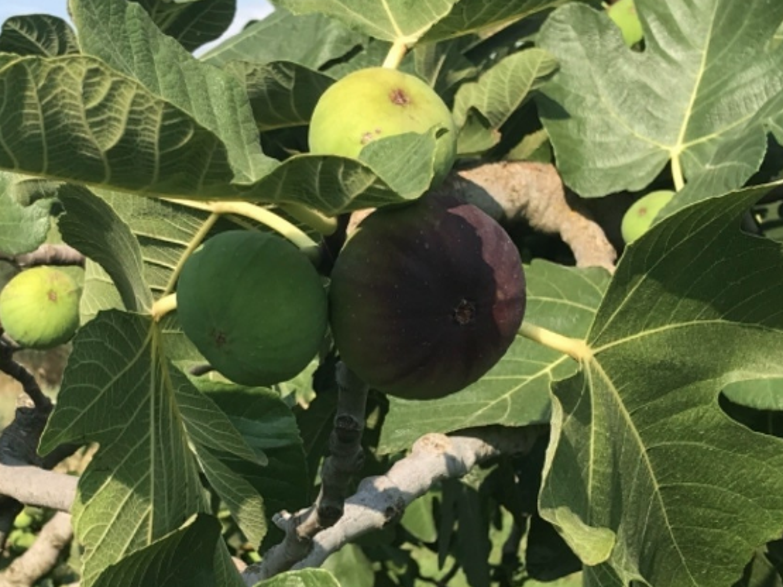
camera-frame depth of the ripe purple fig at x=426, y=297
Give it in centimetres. ~42.6 cm
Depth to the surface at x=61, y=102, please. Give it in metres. ~0.369 m
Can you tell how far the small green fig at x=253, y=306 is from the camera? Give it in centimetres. ~42.8 cm
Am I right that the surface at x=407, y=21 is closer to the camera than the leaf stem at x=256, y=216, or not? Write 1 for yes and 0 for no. 0
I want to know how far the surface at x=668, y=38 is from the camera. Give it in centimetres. ~70.9 cm
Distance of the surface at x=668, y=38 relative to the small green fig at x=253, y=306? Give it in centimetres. ~35.1 cm
